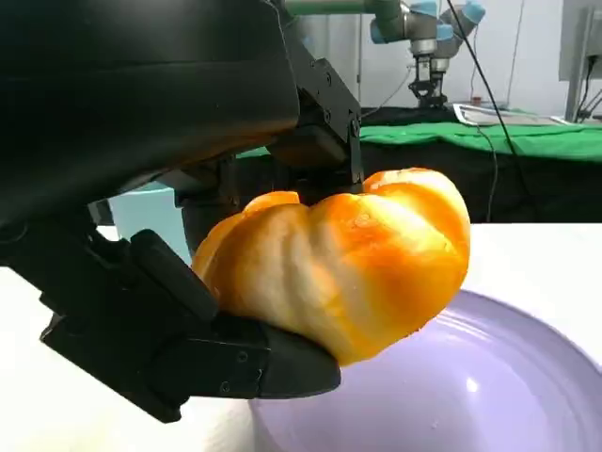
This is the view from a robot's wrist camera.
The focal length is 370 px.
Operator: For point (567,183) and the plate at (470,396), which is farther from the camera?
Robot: Point (567,183).
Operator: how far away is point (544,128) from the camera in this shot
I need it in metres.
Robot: 0.778 meters.
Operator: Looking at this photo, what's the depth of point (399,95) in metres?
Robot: 1.918 meters.
